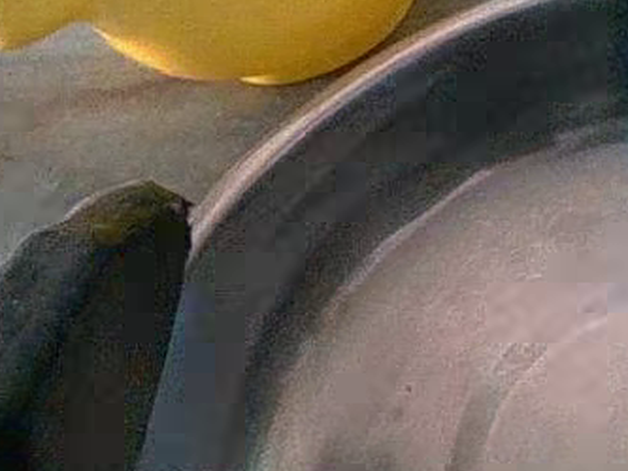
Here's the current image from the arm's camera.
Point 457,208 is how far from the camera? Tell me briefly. 131 mm, roughly.
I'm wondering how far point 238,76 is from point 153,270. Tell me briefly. I get 86 mm.
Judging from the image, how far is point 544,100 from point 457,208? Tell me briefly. Best guess: 24 mm.
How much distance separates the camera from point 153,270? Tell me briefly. About 87 mm from the camera.
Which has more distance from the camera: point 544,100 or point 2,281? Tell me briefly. I think point 544,100.
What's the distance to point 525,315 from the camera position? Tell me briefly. Approximately 117 mm.
